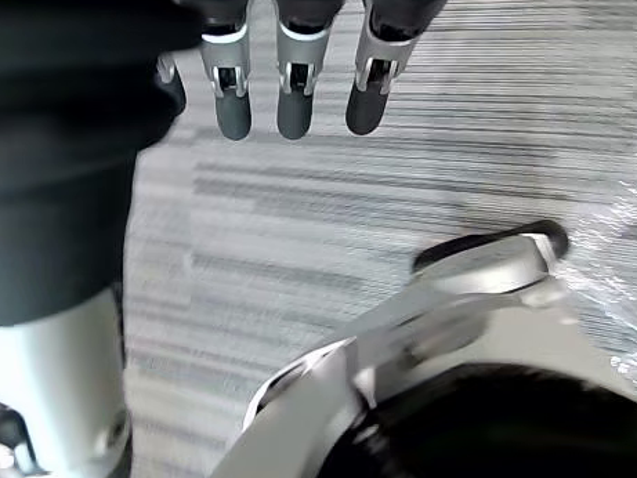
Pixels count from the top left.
- What distance separates the surface at 473,3 from the camera?
- 54.0 cm from the camera.
- Can you measure the surface at 473,3 to the surface at 552,40?
- I get 10.3 cm.
- Is the distance from the camera to the surface at 503,137 smaller than the distance from the camera to the surface at 203,343?
- Yes
- Can you tell how far the surface at 614,125 is from the camera?
- Depth: 53.3 cm.
- The surface at 270,297 vs the surface at 104,413: how much deeper into the scene is the first?
- 55.3 cm, approximately.
- What is the depth value of the surface at 552,40?
- Roughly 53.1 cm from the viewpoint.
